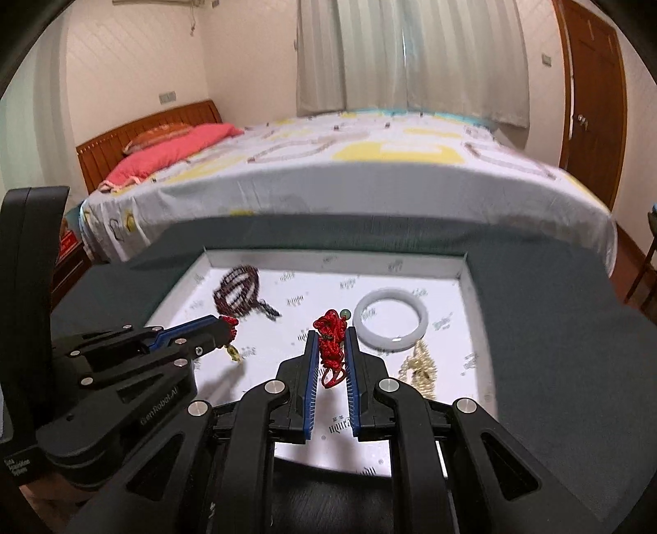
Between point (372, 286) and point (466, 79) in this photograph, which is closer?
point (372, 286)

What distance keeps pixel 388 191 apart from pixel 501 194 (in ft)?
0.660

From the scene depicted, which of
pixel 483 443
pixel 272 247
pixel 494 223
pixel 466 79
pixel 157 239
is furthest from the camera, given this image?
pixel 466 79

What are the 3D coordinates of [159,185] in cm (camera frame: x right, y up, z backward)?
(-53.5, 27.9, -61.2)

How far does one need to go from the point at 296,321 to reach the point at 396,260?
0.395 feet

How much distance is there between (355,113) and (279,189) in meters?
1.373

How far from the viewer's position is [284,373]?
8.6cm

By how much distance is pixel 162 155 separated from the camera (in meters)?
0.935

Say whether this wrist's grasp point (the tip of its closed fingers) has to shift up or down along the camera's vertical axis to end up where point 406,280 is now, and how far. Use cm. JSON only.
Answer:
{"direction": "up", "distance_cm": 3.1}

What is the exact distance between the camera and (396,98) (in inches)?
51.61

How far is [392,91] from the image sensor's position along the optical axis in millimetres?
1277

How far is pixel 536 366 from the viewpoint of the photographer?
161 millimetres

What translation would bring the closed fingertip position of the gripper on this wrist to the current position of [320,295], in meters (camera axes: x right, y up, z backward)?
(-0.013, 0.016, -0.132)

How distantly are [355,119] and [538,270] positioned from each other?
121.5 centimetres

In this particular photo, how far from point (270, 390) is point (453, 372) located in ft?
0.525

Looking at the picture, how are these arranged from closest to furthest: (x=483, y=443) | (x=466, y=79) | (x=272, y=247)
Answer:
(x=483, y=443)
(x=272, y=247)
(x=466, y=79)

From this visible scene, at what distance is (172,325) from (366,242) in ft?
0.902

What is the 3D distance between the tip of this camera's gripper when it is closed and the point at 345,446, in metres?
0.082

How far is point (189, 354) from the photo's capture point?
117 millimetres

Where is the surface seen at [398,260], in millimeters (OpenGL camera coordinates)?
(71, 16, -259)

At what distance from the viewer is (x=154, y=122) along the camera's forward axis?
1189mm

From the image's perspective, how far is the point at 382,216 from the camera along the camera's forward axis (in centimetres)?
40.9

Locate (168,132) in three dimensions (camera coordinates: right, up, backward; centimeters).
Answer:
(-92.9, 81.3, -103.8)

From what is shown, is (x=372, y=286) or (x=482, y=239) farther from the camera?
(x=482, y=239)

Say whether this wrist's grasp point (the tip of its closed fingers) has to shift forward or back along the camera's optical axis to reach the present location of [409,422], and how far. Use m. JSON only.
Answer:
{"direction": "back", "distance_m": 0.071}

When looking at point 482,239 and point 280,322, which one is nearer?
point 280,322

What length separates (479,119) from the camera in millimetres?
1208
